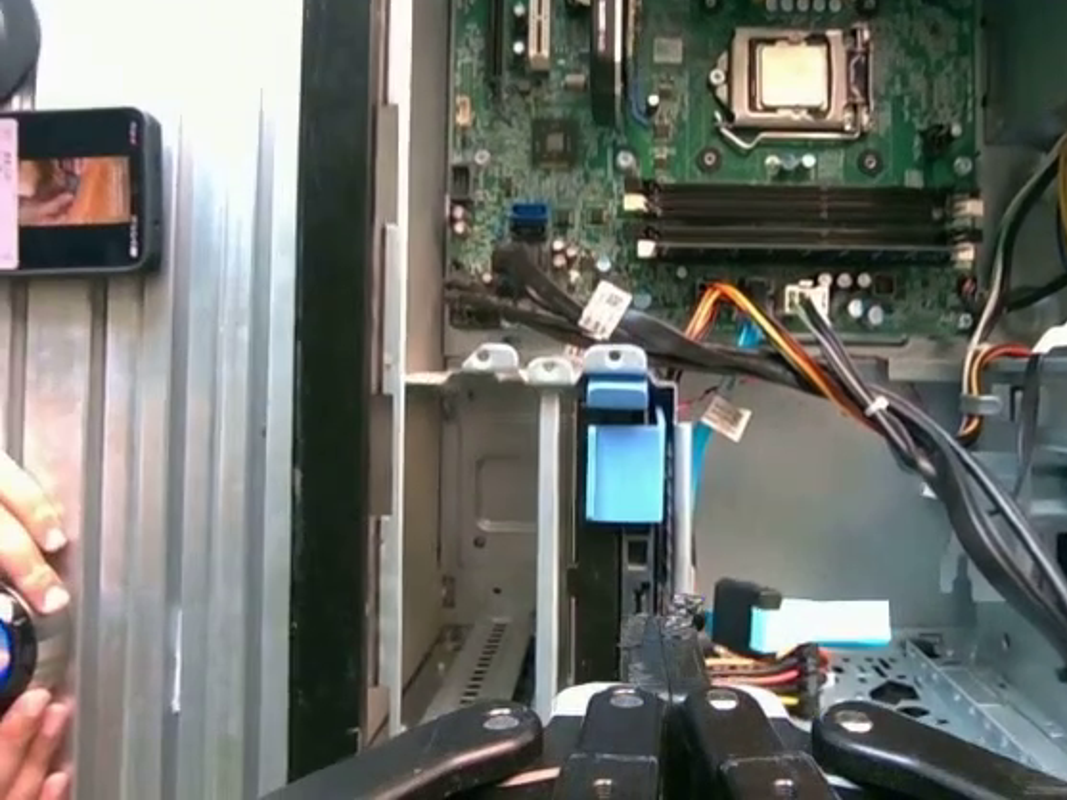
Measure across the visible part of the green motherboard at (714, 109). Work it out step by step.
Physical size ≈ 24.1 cm
Opposite edges: (454, 106), (974, 113)
Size in the image = √((974 - 454)² + (113 - 106)²) = 520 px
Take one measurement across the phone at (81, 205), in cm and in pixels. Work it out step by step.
Physical size ≈ 7.8 cm
Opposite edges: (81, 110), (81, 274)
Size in the image = 274 - 110 = 164 px
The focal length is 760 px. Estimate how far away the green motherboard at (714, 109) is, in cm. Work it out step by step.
Depth = focal length · physical size / size in the image = 760 · 24.1 / 520 = 35.2 cm
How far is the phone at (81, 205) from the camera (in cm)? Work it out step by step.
Depth = focal length · physical size / size in the image = 760 · 7.8 / 164 = 36.1 cm
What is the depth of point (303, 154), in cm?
19.2
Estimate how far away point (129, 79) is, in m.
0.367
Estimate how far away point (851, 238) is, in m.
0.341
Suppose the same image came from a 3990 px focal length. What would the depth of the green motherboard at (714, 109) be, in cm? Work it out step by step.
Depth = focal length · physical size / size in the image = 3990 · 24.1 / 520 = 184.9 cm
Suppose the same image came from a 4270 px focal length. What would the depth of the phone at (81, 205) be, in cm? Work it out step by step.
Depth = focal length · physical size / size in the image = 4270 · 7.8 / 164 = 203.1 cm
